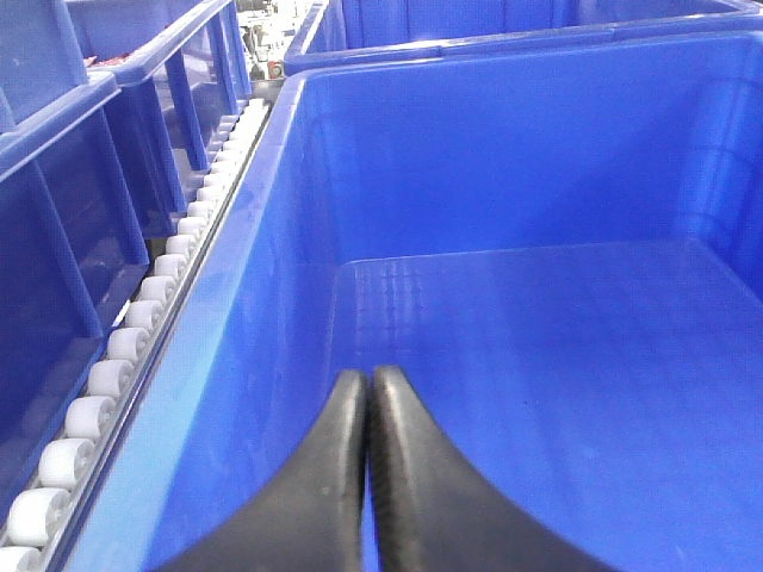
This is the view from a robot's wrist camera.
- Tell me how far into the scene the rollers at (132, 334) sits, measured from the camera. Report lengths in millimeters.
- ~445 mm.
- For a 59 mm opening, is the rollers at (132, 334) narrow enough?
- Yes.
